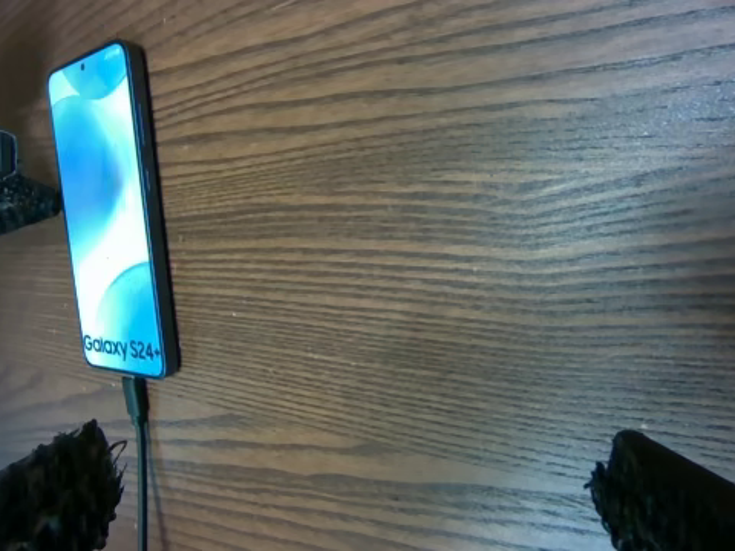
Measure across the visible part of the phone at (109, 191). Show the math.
Physical size ≈ 15.6 cm
Edge pixels: (92, 50), (131, 374)
Size in the image = √((131 - 92)² + (374 - 50)²) = 326 px
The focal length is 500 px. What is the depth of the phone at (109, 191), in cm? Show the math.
Depth = focal length × physical size / size in the image = 500 × 15.6 / 326 = 23.9 cm
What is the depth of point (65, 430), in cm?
31.9
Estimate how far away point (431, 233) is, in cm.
16.2
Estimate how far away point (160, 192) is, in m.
0.23
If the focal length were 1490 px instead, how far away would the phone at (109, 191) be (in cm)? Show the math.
Depth = focal length × physical size / size in the image = 1490 × 15.6 / 326 = 71.3 cm
